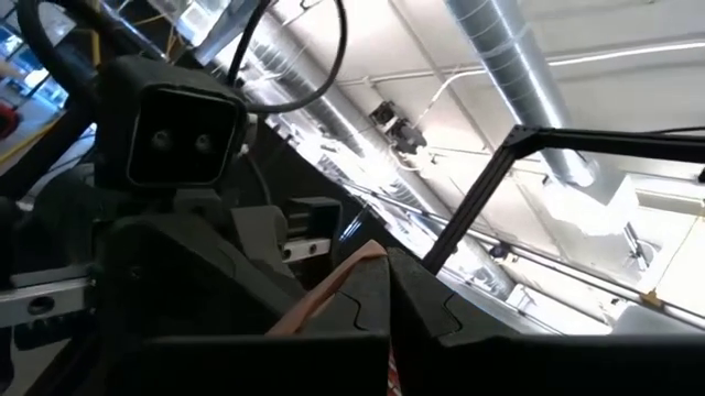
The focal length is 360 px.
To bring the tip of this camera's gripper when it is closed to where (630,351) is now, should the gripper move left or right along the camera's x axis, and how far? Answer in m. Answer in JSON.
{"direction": "right", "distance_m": 0.017}

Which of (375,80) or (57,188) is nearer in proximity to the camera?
(57,188)

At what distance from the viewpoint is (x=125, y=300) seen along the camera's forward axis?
0.129 meters

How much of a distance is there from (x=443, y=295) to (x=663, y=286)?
276.7 cm

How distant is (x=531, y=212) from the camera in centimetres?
388.4

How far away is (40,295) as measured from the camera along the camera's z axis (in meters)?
0.127

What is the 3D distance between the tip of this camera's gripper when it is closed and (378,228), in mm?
2642

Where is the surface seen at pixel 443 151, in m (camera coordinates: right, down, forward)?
(0.996, -0.562, 4.036)

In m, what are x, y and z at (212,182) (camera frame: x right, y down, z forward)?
(-0.073, -0.010, 0.181)

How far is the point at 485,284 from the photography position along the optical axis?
518.9 centimetres

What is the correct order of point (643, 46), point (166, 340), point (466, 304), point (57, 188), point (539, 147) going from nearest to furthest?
point (166, 340)
point (466, 304)
point (57, 188)
point (539, 147)
point (643, 46)

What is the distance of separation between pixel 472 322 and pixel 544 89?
226.8 cm

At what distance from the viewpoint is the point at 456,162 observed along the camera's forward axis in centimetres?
401.9

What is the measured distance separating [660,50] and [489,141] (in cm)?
159.9

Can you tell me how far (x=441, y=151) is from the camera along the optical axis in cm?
405.7

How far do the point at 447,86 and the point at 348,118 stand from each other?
5.242 ft

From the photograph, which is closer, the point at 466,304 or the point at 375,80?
the point at 466,304

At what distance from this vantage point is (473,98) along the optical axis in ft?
9.757

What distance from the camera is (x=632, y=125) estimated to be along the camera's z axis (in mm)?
2205

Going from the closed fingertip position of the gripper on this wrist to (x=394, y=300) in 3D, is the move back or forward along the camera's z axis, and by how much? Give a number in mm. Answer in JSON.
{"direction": "back", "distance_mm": 22}

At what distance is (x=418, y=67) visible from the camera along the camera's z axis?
3.083 metres

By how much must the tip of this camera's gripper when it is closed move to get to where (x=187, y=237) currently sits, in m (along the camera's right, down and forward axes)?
(-0.071, -0.006, 0.020)

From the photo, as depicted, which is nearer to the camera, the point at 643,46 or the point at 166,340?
the point at 166,340

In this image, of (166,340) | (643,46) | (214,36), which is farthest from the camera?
(214,36)

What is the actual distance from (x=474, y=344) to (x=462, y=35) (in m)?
2.803

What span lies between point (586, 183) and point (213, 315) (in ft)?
8.987

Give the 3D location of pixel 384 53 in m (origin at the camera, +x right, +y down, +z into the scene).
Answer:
(0.269, -1.337, 3.219)
